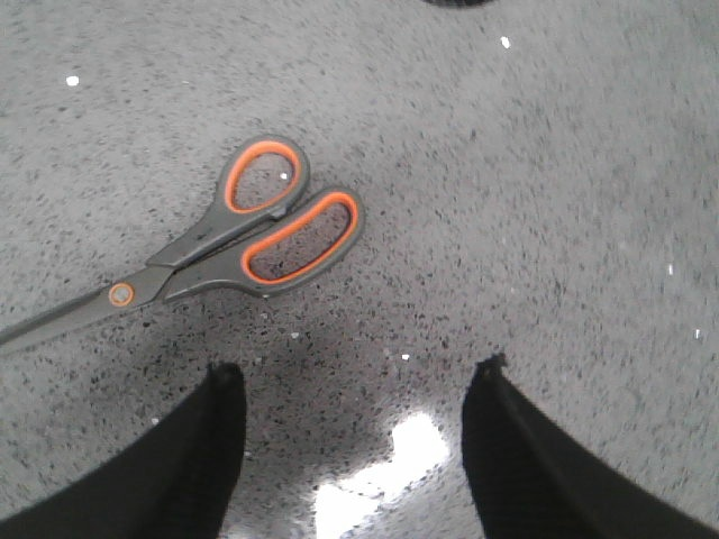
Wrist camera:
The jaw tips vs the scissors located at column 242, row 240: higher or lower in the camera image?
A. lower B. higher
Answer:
A. lower
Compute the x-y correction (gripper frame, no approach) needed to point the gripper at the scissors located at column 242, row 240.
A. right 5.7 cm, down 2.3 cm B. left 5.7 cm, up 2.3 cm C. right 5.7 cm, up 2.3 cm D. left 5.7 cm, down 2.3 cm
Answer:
D. left 5.7 cm, down 2.3 cm
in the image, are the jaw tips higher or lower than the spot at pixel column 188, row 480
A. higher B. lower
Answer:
A. higher
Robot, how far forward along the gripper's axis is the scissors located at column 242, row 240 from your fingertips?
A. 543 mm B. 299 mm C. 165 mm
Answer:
C. 165 mm
